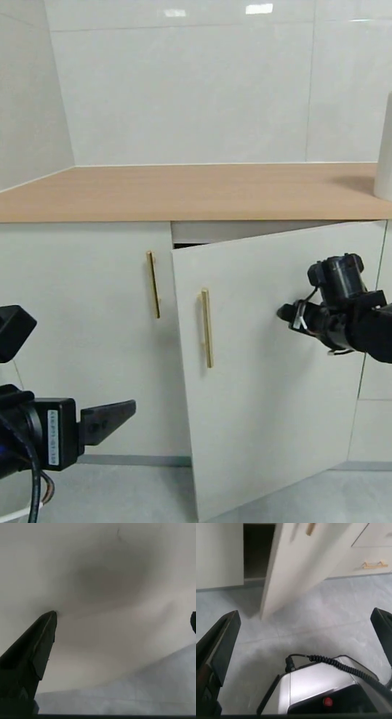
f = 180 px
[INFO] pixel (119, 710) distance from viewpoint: 27.5 inches
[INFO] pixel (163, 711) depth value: 25.1 inches
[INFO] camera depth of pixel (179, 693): 24.7 inches
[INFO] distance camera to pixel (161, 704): 25.2 inches
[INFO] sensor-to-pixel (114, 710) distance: 27.9 inches
